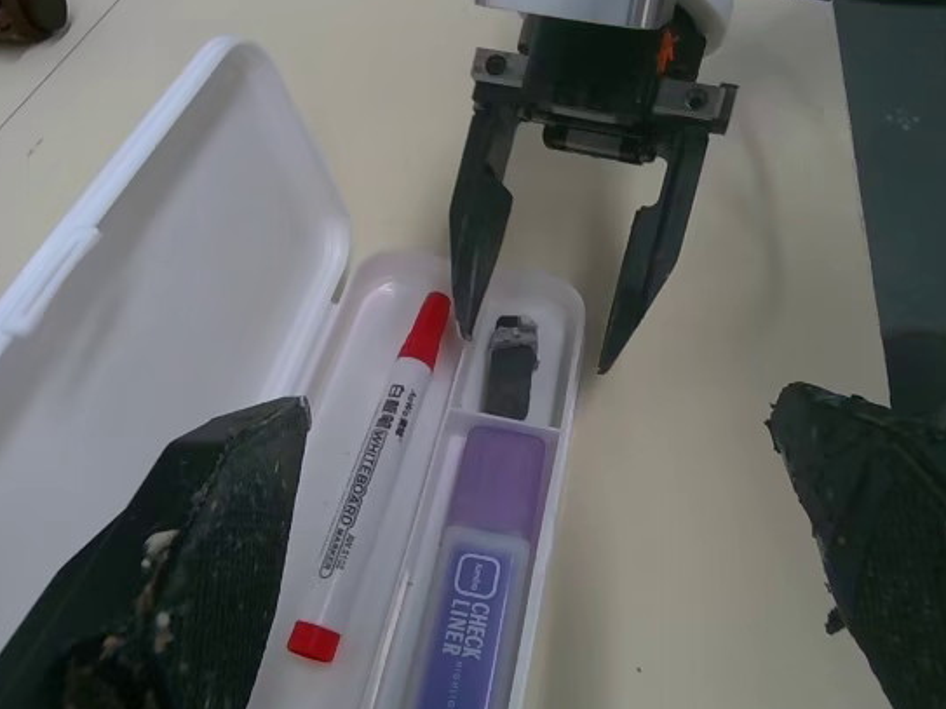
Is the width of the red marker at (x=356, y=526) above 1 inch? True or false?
false
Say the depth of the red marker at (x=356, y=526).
about 0.209 meters
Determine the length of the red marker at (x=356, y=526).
about 0.128 meters
